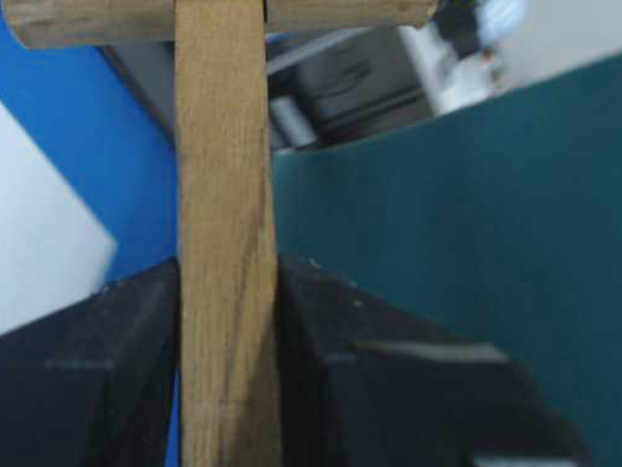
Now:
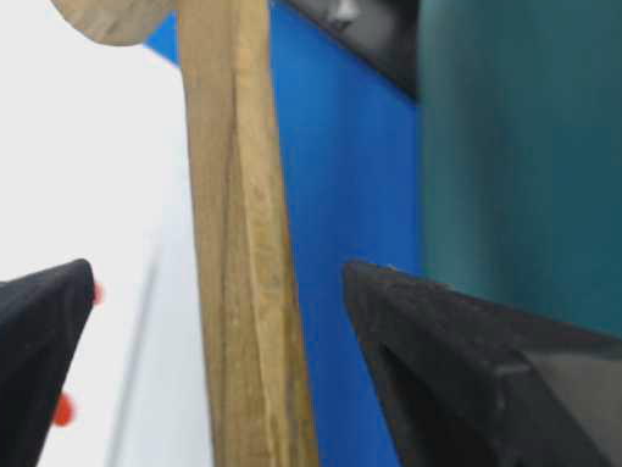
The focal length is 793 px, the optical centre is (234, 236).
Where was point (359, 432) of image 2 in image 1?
out of view
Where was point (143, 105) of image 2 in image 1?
out of view
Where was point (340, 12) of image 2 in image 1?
hidden
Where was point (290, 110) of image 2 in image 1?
[132, 230]
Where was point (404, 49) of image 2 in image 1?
hidden
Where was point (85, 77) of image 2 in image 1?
out of view
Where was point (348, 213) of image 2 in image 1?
hidden
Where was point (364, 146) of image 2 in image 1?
hidden
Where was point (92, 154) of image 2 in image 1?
out of view
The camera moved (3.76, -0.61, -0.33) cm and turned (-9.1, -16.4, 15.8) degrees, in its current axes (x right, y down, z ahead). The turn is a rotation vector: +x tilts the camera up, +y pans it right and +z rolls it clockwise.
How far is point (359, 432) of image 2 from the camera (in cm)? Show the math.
Same point in image 1: out of view, so can't triangulate
Depth by eye ≈ 46.6 cm
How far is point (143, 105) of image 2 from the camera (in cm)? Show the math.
Same point in image 1: out of view, so can't triangulate
Depth by eye ≈ 48.1 cm
